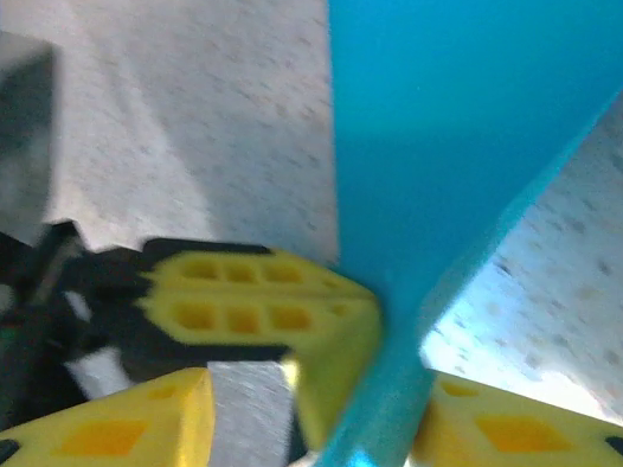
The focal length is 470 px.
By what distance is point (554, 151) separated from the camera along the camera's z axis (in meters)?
0.099

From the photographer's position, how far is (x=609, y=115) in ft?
0.300

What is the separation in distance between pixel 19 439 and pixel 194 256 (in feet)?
0.240

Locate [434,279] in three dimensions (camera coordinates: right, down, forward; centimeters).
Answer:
(3.2, 1.2, 12.4)

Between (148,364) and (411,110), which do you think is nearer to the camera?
(148,364)

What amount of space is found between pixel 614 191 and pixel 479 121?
33 mm

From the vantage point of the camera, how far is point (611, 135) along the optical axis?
3.60 inches

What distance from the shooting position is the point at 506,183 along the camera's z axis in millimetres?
107

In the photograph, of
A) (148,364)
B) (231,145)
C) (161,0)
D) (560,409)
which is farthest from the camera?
(161,0)

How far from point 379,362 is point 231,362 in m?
0.046

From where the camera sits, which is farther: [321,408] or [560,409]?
[321,408]

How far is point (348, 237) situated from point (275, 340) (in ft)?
0.156

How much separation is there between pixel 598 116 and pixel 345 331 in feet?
0.238

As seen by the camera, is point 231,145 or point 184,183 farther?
point 184,183

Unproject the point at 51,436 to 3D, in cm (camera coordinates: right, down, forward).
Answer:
(-3.7, 2.9, 6.6)

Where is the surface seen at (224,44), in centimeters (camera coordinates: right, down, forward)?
(-3.5, -7.6, 18.2)

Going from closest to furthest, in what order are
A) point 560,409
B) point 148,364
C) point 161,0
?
point 560,409 < point 148,364 < point 161,0

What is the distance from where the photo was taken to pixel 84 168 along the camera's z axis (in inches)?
12.46

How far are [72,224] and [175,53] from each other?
3.86 inches

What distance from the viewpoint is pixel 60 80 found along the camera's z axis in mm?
338

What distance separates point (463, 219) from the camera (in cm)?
11.6

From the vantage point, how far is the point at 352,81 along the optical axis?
0.137 metres

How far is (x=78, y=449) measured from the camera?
7.0 cm
